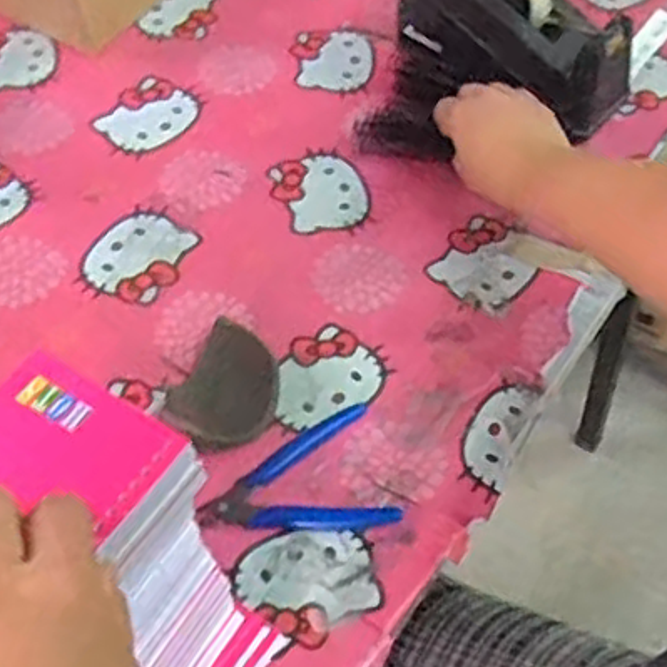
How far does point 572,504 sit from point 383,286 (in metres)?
0.792

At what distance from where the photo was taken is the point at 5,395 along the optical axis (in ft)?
1.327

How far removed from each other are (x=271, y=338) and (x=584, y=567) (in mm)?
842

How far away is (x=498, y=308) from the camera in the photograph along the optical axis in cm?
68.5

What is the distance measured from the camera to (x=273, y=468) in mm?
629

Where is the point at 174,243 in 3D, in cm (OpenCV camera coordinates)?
(-11.7, -6.8, 73.6)

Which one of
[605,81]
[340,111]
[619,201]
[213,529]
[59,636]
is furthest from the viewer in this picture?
[340,111]

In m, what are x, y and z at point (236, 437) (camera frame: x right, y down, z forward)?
(-0.061, 0.065, 0.638)

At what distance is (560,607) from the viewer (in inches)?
52.99

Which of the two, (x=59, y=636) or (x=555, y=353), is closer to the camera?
(x=59, y=636)

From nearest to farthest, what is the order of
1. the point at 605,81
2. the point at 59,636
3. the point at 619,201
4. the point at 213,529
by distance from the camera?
the point at 59,636 → the point at 619,201 → the point at 213,529 → the point at 605,81

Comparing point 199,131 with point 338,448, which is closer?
point 338,448

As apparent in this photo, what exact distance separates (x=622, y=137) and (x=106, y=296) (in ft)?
1.398

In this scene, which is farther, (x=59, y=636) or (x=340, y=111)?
(x=340, y=111)

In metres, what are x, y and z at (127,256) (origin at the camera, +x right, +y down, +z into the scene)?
(-0.150, -0.058, 0.733)

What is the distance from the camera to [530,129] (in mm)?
628

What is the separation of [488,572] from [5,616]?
113.4 cm

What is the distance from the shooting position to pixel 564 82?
2.404 ft

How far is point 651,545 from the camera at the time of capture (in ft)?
4.451

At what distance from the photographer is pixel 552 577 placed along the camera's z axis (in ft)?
4.435

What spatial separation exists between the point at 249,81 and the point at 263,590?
43.8 cm

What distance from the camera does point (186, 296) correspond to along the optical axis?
710 mm

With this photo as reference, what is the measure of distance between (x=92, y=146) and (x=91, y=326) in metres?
0.179
